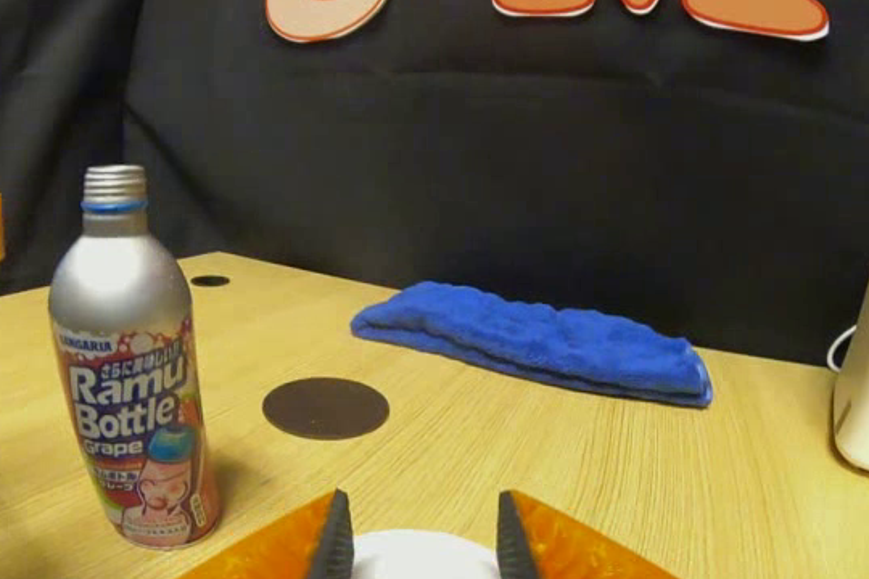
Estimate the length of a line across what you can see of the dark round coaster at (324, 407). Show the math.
True span ~ 9.7 cm
Edges: (263, 408), (390, 408)
Span in pixels = 390 - 263 = 127 px
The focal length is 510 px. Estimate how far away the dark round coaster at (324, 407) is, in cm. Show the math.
Distance = focal length * true span / span in pixels = 510 * 9.7 / 127 = 39.0 cm
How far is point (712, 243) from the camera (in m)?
0.460
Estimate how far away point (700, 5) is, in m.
0.381
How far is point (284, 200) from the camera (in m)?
0.736
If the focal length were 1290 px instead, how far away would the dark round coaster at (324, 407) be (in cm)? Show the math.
Distance = focal length * true span / span in pixels = 1290 * 9.7 / 127 = 98.5 cm
